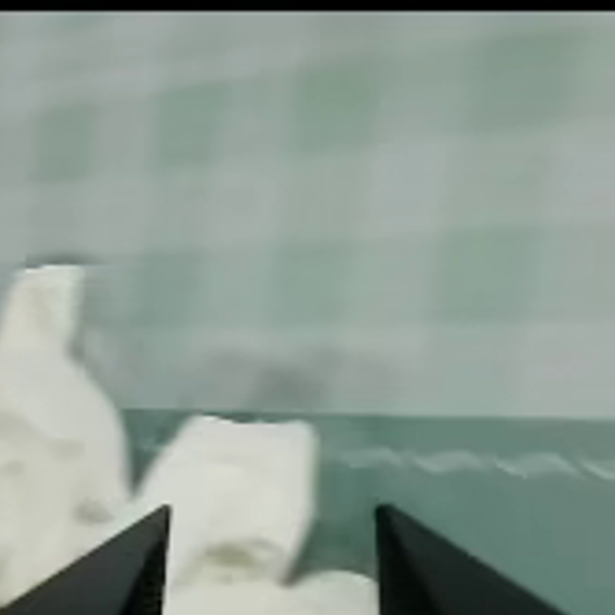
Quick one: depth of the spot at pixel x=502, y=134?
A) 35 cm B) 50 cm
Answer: A)
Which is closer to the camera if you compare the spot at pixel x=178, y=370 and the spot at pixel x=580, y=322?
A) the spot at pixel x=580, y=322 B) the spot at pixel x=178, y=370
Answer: A)
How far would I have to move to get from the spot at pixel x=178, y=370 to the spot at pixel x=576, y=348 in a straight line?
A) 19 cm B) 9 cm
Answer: A)
